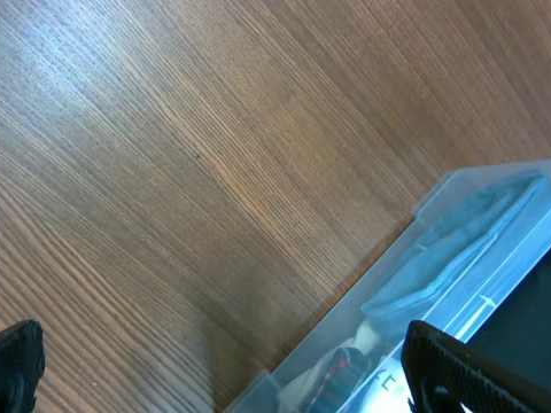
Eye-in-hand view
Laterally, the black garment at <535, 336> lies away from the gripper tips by 0.22 meters to the right.
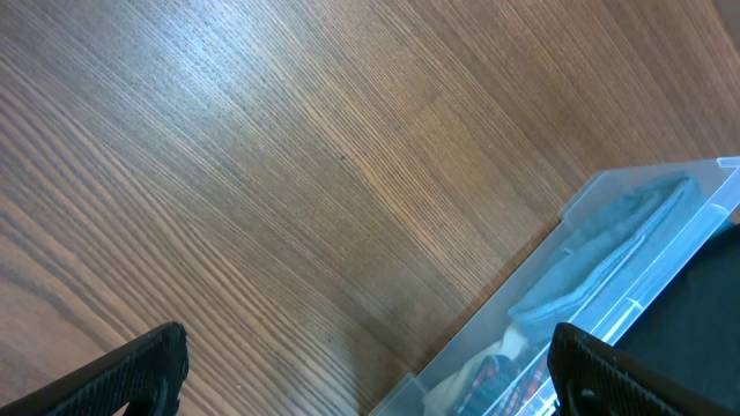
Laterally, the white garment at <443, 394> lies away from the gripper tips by 0.06 meters to the right.
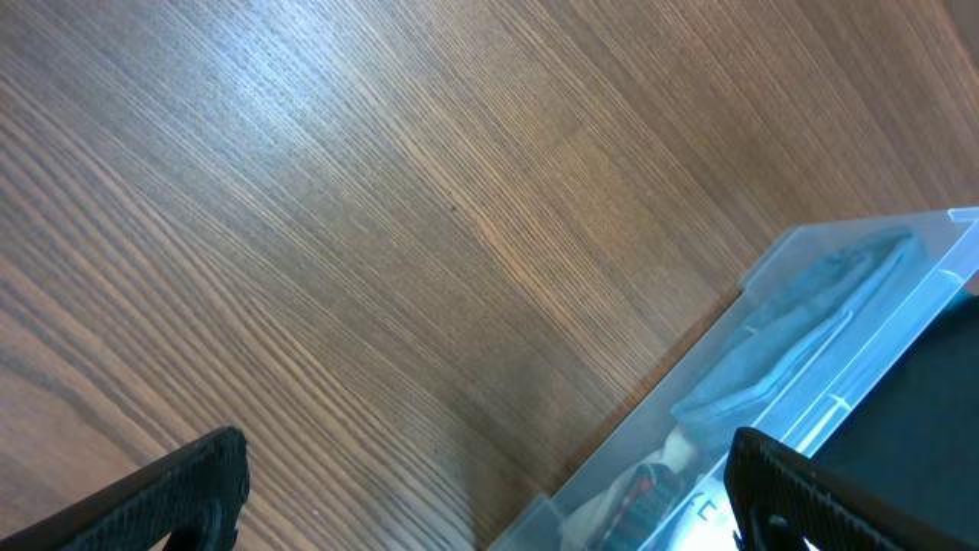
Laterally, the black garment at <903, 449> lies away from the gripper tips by 0.22 meters to the right.
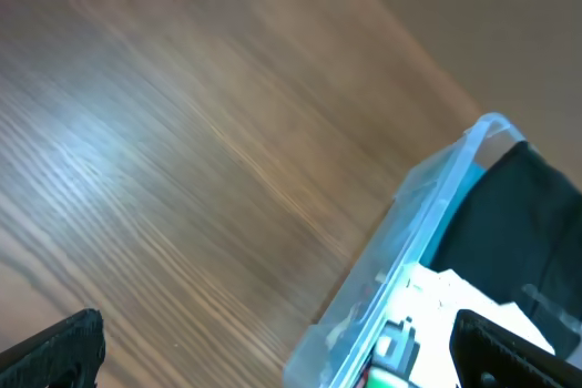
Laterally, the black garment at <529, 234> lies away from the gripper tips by 0.27 meters to the right.
